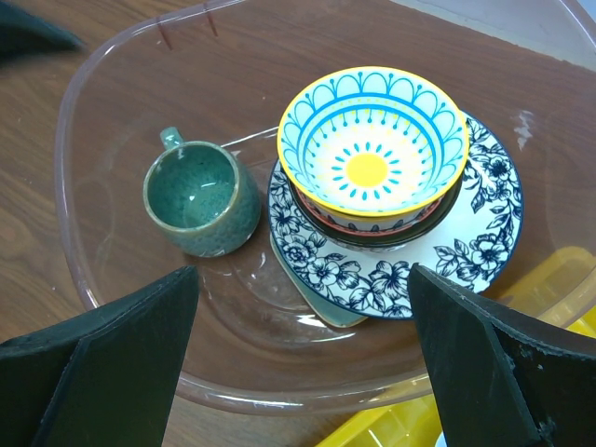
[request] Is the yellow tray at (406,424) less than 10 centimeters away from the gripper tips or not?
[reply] No.
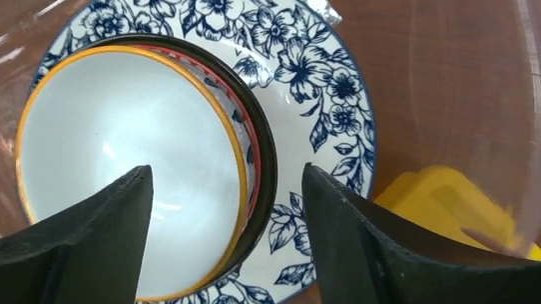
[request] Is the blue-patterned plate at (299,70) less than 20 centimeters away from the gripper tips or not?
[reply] Yes.
